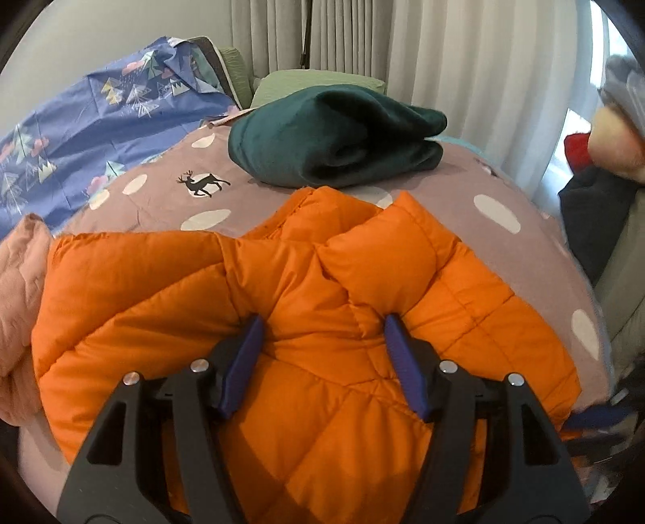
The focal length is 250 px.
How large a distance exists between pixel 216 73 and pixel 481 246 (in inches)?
44.60

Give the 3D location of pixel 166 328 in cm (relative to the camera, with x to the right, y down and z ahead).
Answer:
(-6.7, 3.2, 8.6)

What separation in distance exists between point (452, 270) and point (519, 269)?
0.146 meters

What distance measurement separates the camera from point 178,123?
70.3 cm

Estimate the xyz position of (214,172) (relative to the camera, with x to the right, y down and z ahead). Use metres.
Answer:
(-0.218, -0.164, 0.442)

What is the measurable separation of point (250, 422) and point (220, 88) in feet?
3.719

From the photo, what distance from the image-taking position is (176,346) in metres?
0.086

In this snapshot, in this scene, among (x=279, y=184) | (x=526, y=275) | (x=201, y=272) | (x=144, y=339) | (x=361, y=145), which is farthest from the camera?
(x=279, y=184)

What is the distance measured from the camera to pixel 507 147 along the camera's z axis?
60.3 centimetres

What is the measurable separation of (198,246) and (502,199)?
0.370 meters

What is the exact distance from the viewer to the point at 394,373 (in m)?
0.098

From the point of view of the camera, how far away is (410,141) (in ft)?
0.940

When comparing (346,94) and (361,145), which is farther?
(361,145)

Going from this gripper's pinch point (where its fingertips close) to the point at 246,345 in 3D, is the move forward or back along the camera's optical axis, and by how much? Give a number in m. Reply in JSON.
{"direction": "back", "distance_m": 0.042}

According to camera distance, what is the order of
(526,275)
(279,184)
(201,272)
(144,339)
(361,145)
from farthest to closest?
(279,184) > (361,145) > (526,275) > (201,272) > (144,339)

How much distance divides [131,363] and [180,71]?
1074mm

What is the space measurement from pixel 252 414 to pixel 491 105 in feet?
3.129

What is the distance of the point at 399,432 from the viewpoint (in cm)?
7.3

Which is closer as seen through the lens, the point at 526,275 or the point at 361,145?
the point at 526,275

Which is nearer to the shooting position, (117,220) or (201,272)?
(201,272)

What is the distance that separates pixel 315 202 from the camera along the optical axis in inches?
5.89

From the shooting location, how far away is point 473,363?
3.33 inches

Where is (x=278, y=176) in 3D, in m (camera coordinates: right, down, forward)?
(-0.056, -0.098, 0.295)

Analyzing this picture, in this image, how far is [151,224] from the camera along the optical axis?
1.155ft

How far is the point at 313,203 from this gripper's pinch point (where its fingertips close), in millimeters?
69

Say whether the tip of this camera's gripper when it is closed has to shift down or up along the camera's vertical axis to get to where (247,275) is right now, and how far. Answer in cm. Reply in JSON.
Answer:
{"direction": "up", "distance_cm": 2.5}

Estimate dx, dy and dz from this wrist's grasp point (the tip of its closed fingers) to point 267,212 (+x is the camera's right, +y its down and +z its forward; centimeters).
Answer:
(-6.3, -8.3, 14.3)
